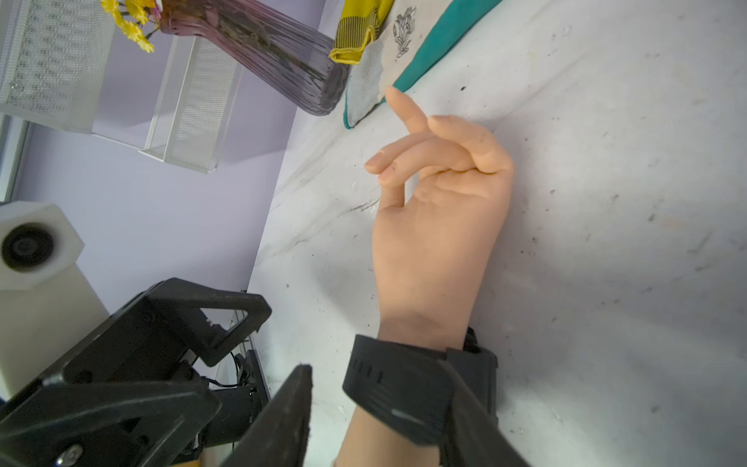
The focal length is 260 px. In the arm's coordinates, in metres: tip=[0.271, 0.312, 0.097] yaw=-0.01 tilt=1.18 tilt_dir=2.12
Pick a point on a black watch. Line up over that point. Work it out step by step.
Black watch: at (404, 388)
Where the gripper would land: (389, 376)
Gap right in the picture ≈ 0.006 m
Gap up in the picture ≈ -0.004 m
Picture right, in the arm's axes = (cos(yaw), sin(yaw)) = (cos(-0.01), sin(-0.01)) = (1.000, -0.010)
Picture up, in the arm's axes = (-sin(yaw), cos(yaw)) = (0.010, 1.000)
Move = gap right * picture right + gap up * picture up = 0.006 * (1.000, -0.010) + (-0.004) * (0.010, 1.000) = (0.006, -0.004) m
Target = tip + move = (0.271, 0.312) + (0.006, -0.004) = (0.277, 0.308) m
Length of the move = sqrt(0.006^2 + (-0.004)^2) = 0.007 m
Lined up already (within 0.02 m)? 0.007 < 0.02, so yes
